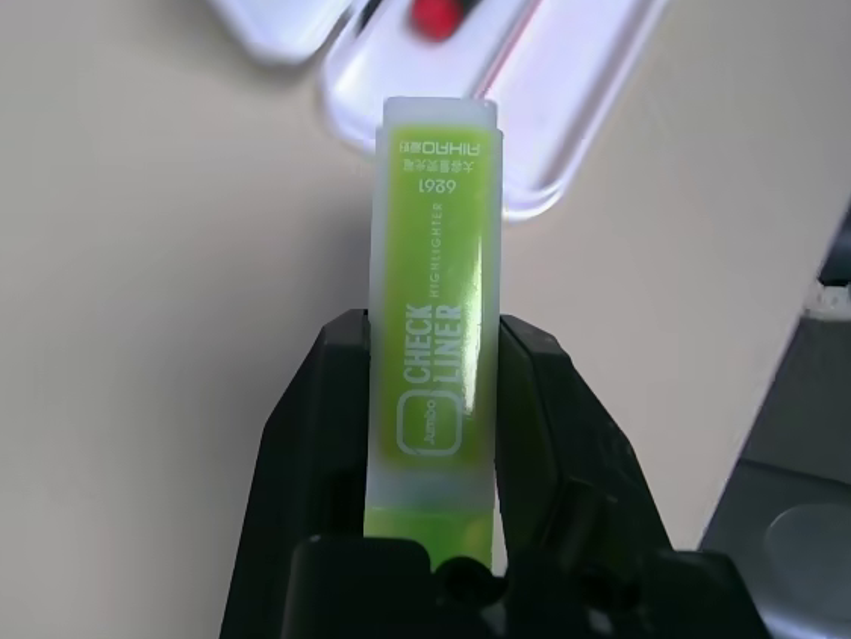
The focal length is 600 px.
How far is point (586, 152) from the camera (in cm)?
20.1
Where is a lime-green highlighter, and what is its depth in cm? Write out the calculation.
Position in the image: (436, 236)
Edges: (371, 330), (497, 333)
Span in the image = √((497 − 371)² + (333 − 330)²) = 126 px
Physical span ≈ 2.3 cm
Distance from the camera = focal length × physical span ÷ span in the image = 600 × 2.3 ÷ 126 = 11.0 cm
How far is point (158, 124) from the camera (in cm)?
19.7
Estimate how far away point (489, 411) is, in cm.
10.7
